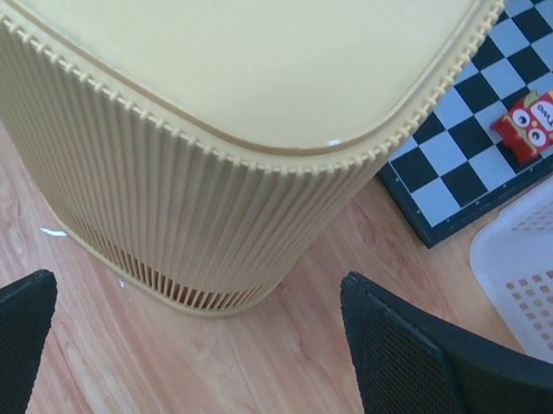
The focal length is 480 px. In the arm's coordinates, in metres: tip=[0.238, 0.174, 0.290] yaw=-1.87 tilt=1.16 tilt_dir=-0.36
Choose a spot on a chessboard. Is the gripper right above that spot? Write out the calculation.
Chessboard: pixel (451, 175)
Where the gripper would land: (166, 335)
Error right in the picture ≈ 0.264 m
Error up in the picture ≈ 0.146 m
Picture right, in the arm's axes = (cos(yaw), sin(yaw)) = (cos(-1.87), sin(-1.87)) = (-0.295, -0.956)
Picture up, in the arm's axes = (-sin(yaw), cos(yaw)) = (0.956, -0.295)
Move = error right × picture right + error up × picture up = 0.264 × (-0.295, -0.956) + 0.146 × (0.956, -0.295) = (0.062, -0.295) m
New position = tip + move = (0.238, 0.174) + (0.062, -0.295) = (0.300, -0.121) m
Length of the move = √(0.062² + (-0.295)²) = 0.301 m
Lined up (within 0.02 m)? 0.301 ≥ 0.02, so no
